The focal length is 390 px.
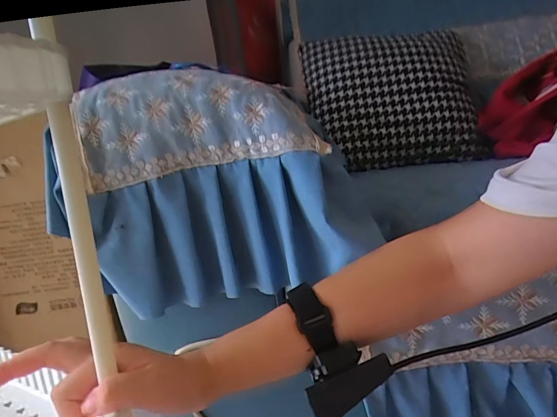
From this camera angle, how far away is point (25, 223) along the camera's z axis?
76.4 cm

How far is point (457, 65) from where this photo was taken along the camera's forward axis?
0.819 m

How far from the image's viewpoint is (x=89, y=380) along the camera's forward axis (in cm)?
27.5

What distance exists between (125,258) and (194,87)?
0.212m

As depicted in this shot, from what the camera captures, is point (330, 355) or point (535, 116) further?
point (535, 116)

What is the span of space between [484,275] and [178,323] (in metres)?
0.351

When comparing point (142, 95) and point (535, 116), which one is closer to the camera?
point (142, 95)

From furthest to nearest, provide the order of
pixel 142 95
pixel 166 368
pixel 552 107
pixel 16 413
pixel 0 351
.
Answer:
pixel 552 107
pixel 142 95
pixel 0 351
pixel 16 413
pixel 166 368

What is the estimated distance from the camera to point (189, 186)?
0.459 metres

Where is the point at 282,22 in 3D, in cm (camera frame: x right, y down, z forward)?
(1.0, -48.7, 101.4)

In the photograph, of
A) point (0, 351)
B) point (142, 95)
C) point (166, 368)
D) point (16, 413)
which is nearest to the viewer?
point (166, 368)

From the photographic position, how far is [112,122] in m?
0.449

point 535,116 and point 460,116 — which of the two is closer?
point 535,116

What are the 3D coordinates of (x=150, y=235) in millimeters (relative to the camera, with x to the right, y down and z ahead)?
(-148, 31, 451)

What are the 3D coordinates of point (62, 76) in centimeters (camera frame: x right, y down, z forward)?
(-12.8, -7.8, 23.0)

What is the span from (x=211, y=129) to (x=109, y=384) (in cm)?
28.0

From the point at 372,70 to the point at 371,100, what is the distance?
72mm

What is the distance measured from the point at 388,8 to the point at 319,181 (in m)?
0.855

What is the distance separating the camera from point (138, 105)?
0.452 meters

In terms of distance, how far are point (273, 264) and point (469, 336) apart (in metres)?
0.235

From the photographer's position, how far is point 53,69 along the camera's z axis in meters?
0.224

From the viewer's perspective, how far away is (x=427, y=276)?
0.313m

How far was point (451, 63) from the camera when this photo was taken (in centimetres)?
80.8
